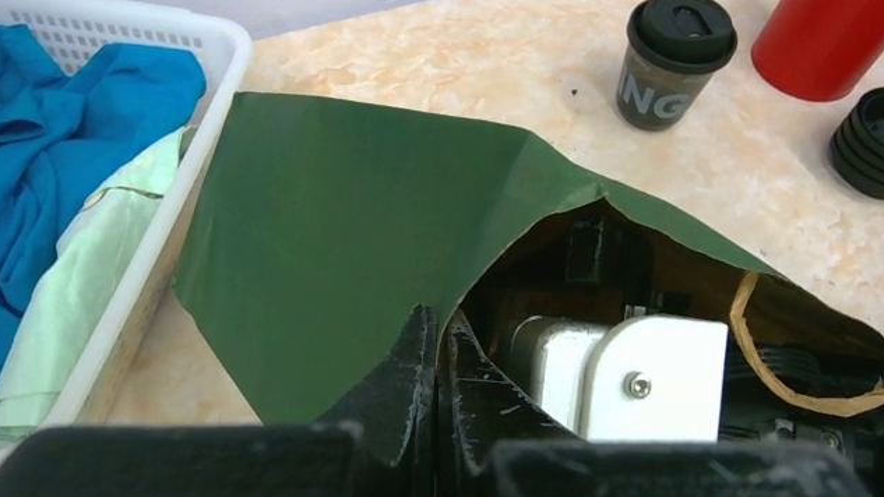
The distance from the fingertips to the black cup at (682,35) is 42.1 cm.
